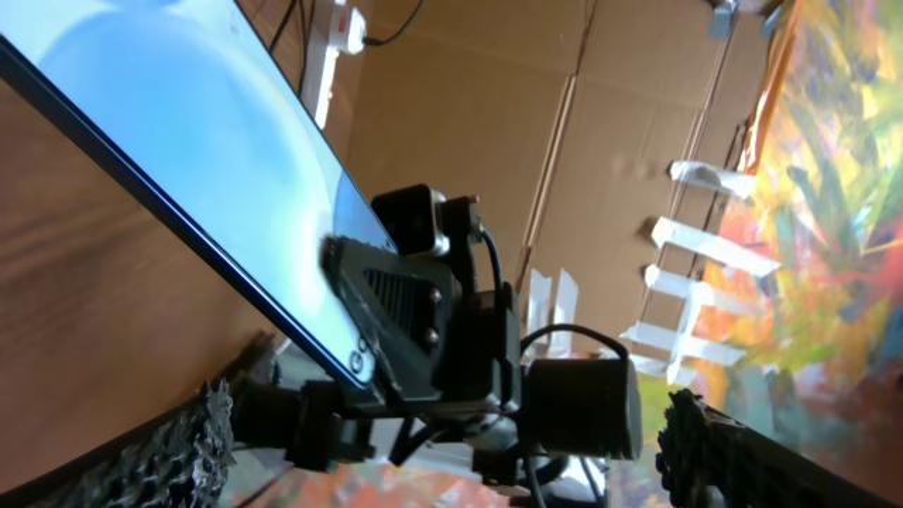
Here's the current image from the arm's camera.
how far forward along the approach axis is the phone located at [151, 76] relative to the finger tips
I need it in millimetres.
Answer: Close to 50 millimetres.
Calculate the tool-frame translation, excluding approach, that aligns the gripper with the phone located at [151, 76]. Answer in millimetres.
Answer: The gripper should go 74 millimetres left and 62 millimetres up.
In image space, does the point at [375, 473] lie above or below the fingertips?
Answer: In the frame, the point at [375, 473] is below the fingertips.
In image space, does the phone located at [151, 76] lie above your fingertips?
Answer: Yes.
